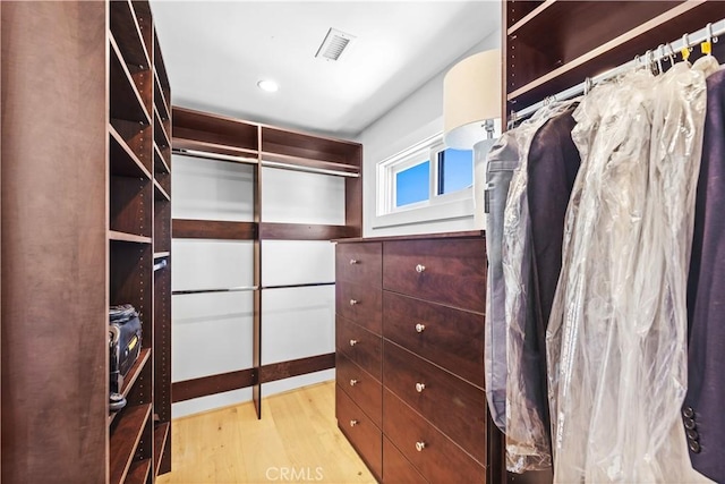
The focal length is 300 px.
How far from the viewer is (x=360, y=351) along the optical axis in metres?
1.61

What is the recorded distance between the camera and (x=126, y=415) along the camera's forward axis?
3.52 ft

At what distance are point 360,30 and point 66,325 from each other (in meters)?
1.59

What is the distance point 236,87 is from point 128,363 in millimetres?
1796

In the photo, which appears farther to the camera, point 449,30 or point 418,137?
point 418,137

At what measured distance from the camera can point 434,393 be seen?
1114 millimetres

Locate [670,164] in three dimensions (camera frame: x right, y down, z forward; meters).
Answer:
(0.55, -0.14, 0.54)

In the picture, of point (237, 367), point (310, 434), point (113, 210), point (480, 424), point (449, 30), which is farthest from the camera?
point (237, 367)

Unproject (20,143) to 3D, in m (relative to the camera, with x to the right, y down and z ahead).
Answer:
(-0.67, -0.19, 0.59)

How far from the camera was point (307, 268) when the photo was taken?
8.96 feet

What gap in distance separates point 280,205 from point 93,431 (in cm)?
211

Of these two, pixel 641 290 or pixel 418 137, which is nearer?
pixel 641 290

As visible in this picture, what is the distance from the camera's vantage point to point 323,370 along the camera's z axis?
2.76 metres

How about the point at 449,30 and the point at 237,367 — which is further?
the point at 237,367

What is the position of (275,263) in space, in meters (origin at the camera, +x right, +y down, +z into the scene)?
(-0.74, 0.18, 2.59)

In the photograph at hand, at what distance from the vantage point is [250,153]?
229 cm

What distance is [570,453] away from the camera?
65cm

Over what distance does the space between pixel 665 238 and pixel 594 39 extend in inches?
28.6

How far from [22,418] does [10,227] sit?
380mm

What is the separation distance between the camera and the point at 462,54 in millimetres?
1651

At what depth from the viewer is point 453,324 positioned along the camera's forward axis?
1028mm

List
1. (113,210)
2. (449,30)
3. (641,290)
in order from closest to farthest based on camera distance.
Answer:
(641,290), (113,210), (449,30)

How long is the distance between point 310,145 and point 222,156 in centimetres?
79
